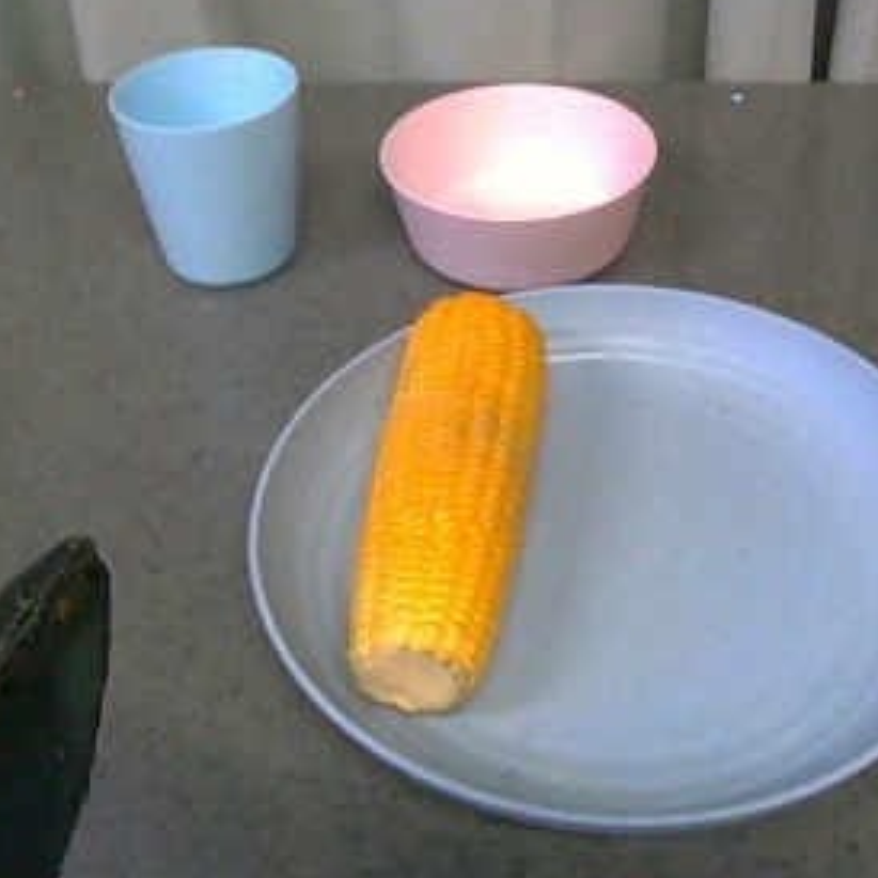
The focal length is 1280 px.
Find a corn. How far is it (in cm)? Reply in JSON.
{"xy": [450, 482], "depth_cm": 37.9}
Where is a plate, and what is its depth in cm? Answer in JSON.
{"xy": [751, 588], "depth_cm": 39.7}
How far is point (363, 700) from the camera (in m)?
0.355
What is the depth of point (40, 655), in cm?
8.5
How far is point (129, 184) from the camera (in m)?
0.630
